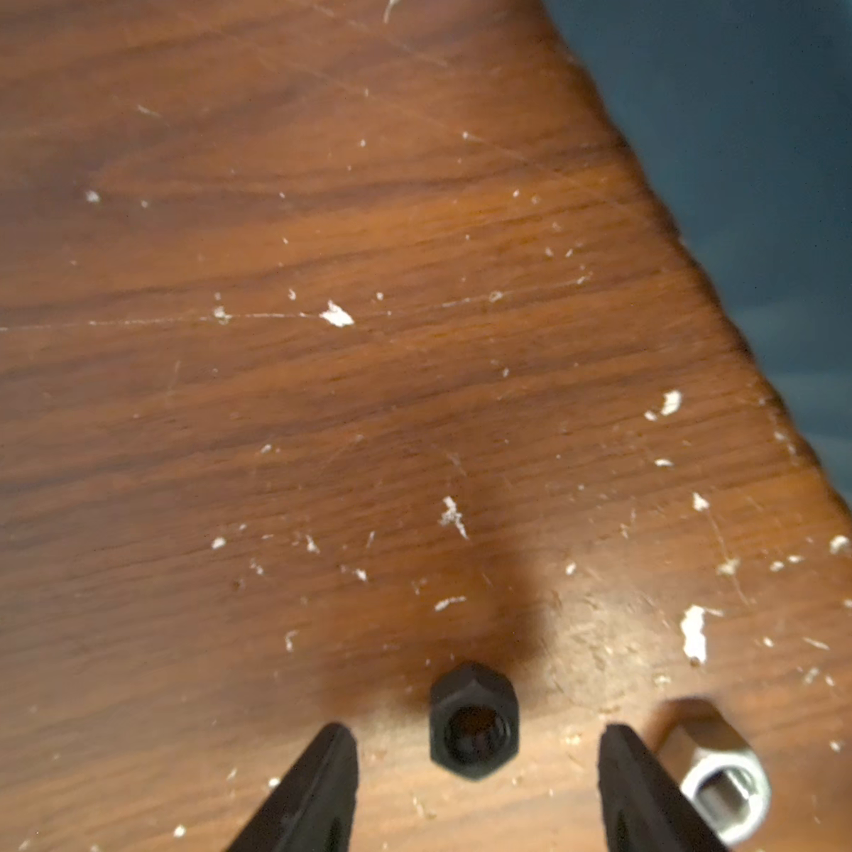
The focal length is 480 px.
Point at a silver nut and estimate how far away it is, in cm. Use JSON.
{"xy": [721, 789], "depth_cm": 12.0}
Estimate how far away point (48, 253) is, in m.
0.097
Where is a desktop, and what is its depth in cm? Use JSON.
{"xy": [159, 442], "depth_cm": 10.4}
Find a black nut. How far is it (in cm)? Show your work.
Location: (473, 744)
Opposite edges: (429, 721), (519, 721)
Size in the image = 519 - 429 = 90 px
Real size ~ 2.0 cm
Distance from the camera = focal length * real size / size in the image = 480 * 2.0 / 90 = 10.7 cm
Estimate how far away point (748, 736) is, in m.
0.127
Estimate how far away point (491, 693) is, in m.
0.107
